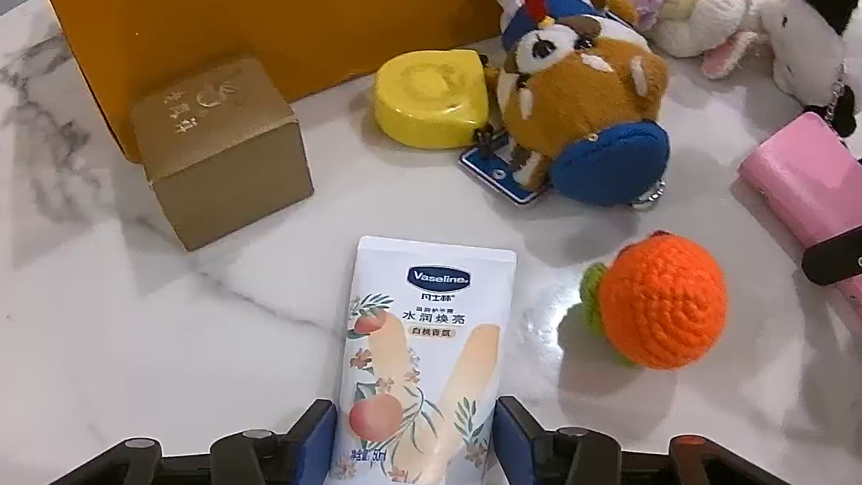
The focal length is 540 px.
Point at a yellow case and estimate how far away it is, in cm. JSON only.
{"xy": [430, 96], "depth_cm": 22.0}
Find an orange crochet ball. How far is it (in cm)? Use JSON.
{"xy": [664, 305], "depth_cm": 14.0}
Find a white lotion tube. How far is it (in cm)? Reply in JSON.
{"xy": [426, 348], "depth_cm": 15.0}
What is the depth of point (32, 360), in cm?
17.8
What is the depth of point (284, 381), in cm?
17.6
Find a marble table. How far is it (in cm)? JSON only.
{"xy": [59, 319], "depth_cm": 18.8}
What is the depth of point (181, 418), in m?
0.17
